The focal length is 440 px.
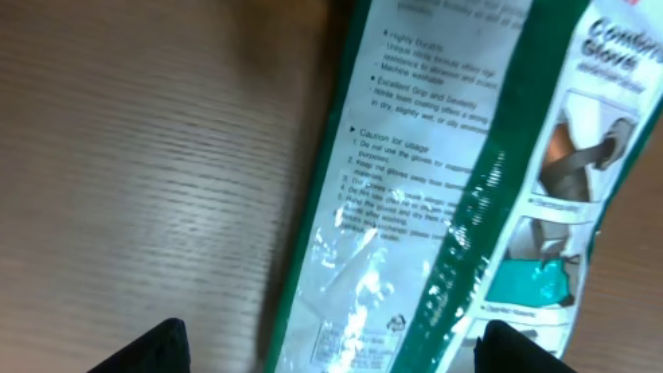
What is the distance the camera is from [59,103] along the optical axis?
6.96 inches

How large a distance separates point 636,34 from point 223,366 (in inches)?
9.22

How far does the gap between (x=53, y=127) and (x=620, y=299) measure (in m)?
0.30

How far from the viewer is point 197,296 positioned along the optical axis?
0.21m

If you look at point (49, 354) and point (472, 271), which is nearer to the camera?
point (472, 271)

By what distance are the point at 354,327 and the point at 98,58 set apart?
0.488 ft

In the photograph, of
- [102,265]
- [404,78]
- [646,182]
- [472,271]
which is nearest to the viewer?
[404,78]

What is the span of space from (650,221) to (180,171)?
241 millimetres

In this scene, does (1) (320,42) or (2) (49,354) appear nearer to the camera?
(1) (320,42)

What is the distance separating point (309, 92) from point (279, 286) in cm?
9.6

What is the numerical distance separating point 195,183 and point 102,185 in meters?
0.04

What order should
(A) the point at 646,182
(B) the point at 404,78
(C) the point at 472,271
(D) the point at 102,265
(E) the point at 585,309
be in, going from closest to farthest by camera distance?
(B) the point at 404,78 < (C) the point at 472,271 < (D) the point at 102,265 < (A) the point at 646,182 < (E) the point at 585,309

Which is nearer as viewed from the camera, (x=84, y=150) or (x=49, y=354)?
(x=84, y=150)

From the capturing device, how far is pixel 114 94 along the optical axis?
0.585 feet

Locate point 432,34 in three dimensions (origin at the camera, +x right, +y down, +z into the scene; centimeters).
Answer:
(3.3, -5.0, 14.3)

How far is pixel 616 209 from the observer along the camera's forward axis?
0.23 meters

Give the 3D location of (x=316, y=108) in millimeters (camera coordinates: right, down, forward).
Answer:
(-6, -34, 190)

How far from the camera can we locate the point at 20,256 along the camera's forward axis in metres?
0.20

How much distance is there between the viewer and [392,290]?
0.17 metres

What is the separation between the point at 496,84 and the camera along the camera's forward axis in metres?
0.15

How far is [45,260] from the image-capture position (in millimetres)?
198

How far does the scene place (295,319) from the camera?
0.18 meters

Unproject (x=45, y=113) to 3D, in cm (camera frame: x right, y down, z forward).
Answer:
(-11.8, -3.0, 17.8)
